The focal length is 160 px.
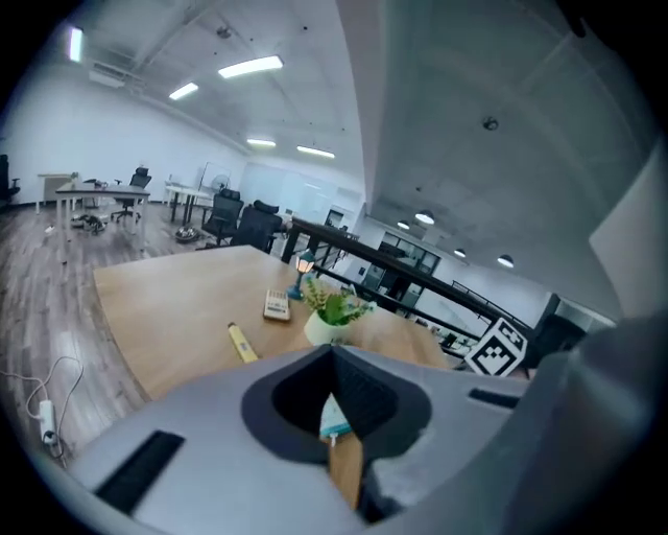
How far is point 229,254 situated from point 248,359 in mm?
606

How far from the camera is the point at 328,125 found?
2731 mm

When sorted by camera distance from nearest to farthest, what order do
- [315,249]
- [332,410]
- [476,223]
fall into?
[332,410] → [315,249] → [476,223]

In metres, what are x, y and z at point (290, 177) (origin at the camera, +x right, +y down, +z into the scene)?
(-1.330, -2.760, 4.307)

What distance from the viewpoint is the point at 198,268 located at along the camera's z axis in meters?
0.473

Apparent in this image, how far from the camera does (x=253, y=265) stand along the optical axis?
0.693 meters

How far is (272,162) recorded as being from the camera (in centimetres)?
436.5

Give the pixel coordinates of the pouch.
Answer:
(334, 419)

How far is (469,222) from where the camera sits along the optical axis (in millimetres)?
3873

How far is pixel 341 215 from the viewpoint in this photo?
191.57 inches

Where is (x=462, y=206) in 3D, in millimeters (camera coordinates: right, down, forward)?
(3466, -1662, 3399)

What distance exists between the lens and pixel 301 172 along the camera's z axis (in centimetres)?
437.2

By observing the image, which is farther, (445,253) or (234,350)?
(445,253)

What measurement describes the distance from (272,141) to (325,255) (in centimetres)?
418.3

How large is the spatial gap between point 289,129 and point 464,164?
406.7 centimetres

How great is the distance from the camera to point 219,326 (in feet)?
1.029

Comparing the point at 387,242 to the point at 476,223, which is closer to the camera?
the point at 476,223

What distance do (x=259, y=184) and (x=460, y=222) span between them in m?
6.502
